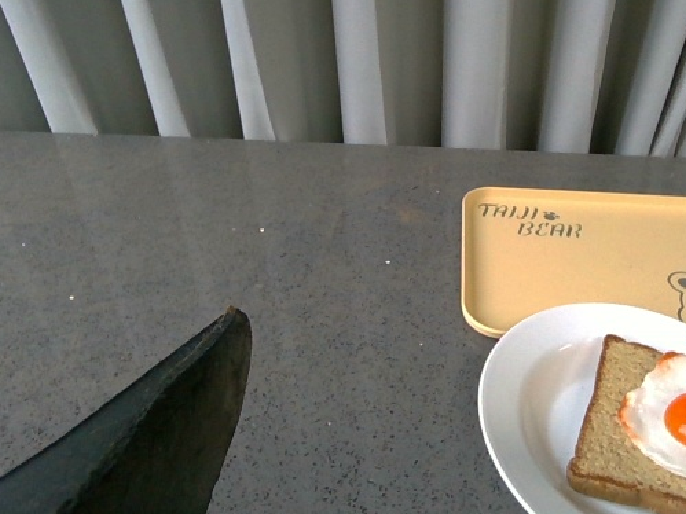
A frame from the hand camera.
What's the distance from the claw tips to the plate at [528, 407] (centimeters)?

28.9 centimetres.

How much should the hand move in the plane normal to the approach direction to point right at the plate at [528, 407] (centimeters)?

6.5 centimetres right / 22.3 centimetres down.

